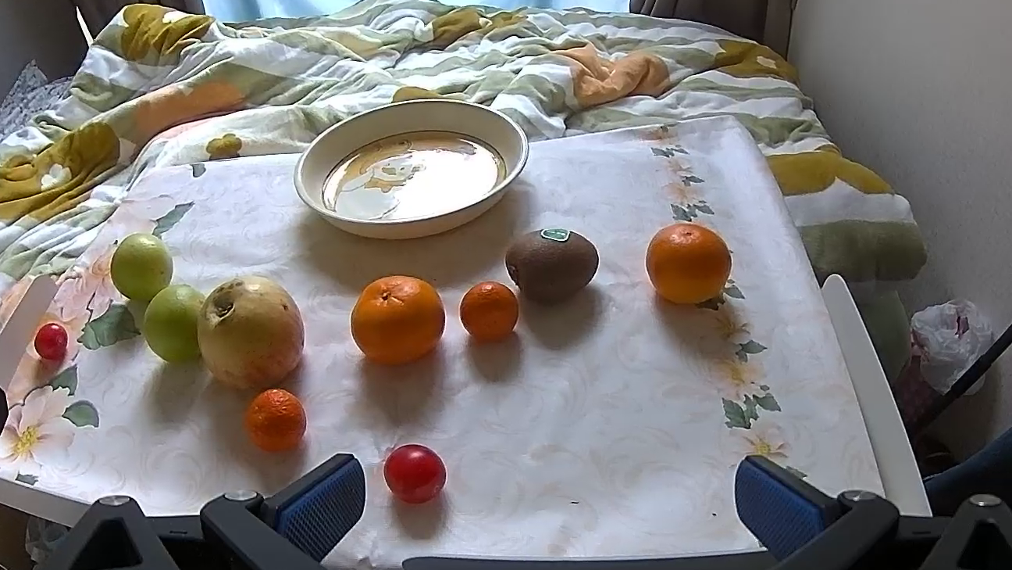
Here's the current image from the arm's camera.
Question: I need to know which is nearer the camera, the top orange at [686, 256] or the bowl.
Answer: The top orange.

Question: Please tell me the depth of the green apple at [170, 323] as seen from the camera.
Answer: 0.323 meters.

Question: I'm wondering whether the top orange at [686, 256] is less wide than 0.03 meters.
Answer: No.

